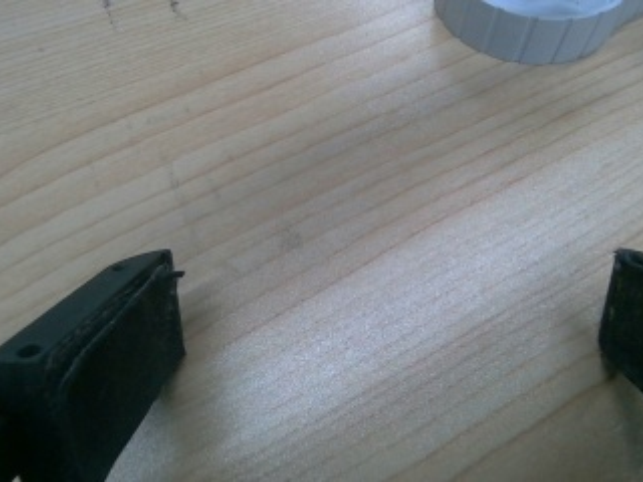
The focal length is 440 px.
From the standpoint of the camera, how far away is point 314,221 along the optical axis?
0.355 feet

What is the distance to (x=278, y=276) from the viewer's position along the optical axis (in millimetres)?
102

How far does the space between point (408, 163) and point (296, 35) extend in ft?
0.199

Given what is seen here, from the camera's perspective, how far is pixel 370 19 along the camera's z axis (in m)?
0.142

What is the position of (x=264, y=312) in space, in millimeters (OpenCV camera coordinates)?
(-13, 16, 98)

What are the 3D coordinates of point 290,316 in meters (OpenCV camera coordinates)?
(-0.007, 0.017, 0.098)

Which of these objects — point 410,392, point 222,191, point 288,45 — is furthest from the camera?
point 288,45

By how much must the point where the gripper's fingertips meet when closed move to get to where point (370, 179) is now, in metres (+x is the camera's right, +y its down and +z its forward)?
(-0.003, -0.022, 0.001)

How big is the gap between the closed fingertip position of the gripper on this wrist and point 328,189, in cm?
2.4

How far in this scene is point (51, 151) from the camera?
12.2cm

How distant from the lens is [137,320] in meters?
0.071

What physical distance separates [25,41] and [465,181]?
0.146 m

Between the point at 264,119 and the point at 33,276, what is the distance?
0.070 m

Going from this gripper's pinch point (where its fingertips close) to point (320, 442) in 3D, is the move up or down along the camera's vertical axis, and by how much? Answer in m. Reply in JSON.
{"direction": "down", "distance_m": 0.033}

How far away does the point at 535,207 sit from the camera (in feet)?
0.352

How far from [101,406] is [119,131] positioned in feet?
0.282

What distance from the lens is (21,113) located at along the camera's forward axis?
0.129m

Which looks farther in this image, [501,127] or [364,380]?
[501,127]

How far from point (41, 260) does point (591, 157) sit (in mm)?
143

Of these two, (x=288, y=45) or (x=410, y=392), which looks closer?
(x=410, y=392)

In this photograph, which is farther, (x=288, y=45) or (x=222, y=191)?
(x=288, y=45)

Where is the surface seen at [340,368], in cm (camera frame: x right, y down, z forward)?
(0.4, 2.7, 9.2)

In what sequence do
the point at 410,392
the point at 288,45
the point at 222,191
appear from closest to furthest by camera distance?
the point at 410,392, the point at 222,191, the point at 288,45

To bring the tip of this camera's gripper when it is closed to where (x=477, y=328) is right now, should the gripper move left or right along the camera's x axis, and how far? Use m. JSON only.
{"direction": "right", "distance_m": 0.019}

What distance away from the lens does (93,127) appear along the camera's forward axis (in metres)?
0.125

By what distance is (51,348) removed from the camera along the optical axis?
0.182ft

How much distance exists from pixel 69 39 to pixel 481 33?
0.429ft
